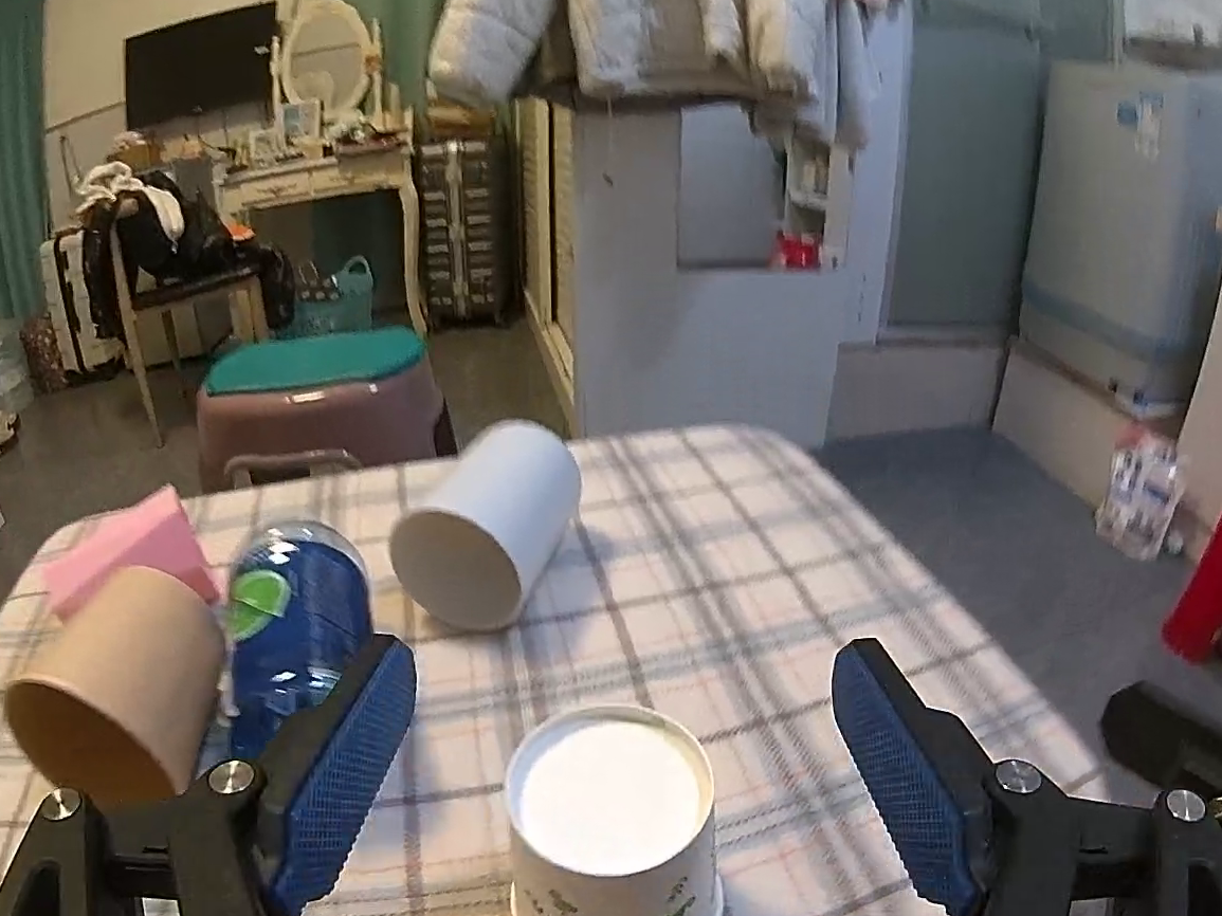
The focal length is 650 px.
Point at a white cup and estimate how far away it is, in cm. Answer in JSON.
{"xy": [489, 538], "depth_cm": 28.2}
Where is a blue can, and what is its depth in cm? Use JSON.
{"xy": [298, 628], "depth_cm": 21.9}
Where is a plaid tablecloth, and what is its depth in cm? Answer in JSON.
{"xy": [732, 597], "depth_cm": 33.5}
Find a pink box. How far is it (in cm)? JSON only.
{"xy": [140, 549], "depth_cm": 27.4}
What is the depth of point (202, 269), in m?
1.471
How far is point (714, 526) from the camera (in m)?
0.390
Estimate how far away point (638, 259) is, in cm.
123.2
